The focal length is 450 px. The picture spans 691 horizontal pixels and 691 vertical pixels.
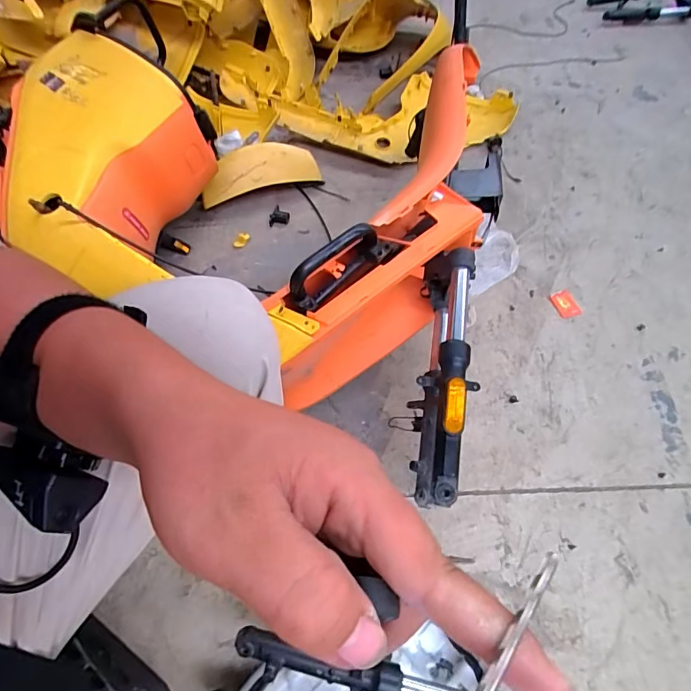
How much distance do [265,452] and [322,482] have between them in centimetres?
2.1

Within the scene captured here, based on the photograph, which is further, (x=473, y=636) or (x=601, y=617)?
(x=601, y=617)

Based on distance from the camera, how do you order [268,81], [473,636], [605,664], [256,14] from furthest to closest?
[256,14]
[268,81]
[605,664]
[473,636]

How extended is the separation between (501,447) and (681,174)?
102.8cm

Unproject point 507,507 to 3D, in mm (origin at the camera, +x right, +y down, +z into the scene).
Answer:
(269, 269, 739)

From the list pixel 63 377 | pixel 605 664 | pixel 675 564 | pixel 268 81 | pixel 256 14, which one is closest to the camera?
pixel 63 377

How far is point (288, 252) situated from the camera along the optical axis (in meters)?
1.035

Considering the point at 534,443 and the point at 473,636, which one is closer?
the point at 473,636

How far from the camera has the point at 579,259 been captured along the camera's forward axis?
104.7 centimetres

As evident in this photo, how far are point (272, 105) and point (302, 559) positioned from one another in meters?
1.279

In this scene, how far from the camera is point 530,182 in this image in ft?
3.971

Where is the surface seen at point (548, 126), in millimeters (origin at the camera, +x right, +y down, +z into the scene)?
(625, -675, 1376)

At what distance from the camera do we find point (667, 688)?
2.006 feet

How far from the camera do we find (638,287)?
3.292 feet

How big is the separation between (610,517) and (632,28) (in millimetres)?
1901

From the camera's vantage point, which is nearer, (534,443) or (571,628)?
(571,628)

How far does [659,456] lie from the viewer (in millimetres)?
783

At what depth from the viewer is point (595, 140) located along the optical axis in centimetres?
132.9

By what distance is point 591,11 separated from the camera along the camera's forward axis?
5.950ft

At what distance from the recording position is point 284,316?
0.589 m

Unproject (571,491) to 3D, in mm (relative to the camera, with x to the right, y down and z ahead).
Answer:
(381, 246, 754)

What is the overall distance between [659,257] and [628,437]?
1.684 ft

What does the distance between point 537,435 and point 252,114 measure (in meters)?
1.067
